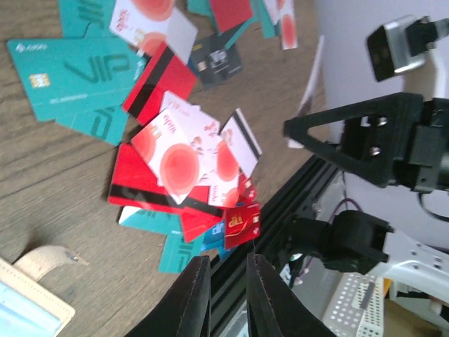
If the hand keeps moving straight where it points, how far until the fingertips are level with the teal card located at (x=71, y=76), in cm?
About 14.8 cm, forward only.
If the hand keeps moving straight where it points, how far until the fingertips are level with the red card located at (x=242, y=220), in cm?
About 25.0 cm, forward only.
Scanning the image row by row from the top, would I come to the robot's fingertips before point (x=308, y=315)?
Yes.
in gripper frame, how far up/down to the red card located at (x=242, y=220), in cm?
Go 15.5 cm down.
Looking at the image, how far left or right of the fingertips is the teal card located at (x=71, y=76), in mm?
Around 120 mm left.
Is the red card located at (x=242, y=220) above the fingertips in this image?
Yes.
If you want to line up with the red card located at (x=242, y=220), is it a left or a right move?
Right!
